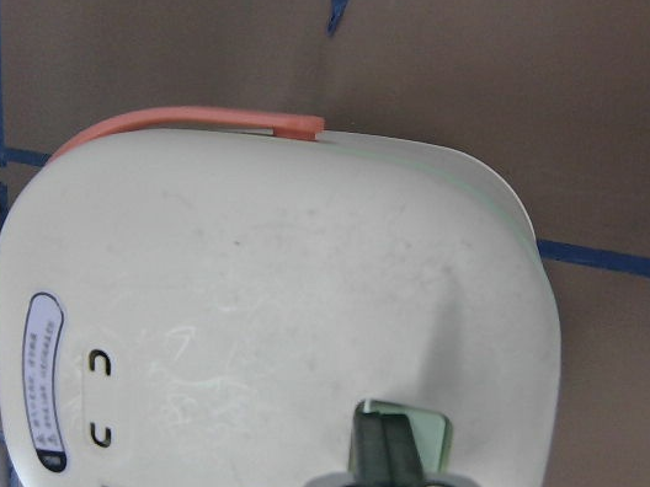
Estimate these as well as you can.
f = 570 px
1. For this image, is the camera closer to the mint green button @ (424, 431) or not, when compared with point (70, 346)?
Yes
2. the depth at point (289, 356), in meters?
Around 0.153 meters
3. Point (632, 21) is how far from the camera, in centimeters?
Around 26.5 centimeters
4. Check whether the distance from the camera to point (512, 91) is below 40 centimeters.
Yes
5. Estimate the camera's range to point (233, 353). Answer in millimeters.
Around 159 millimeters
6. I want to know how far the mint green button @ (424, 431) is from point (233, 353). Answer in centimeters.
Around 5.5 centimeters
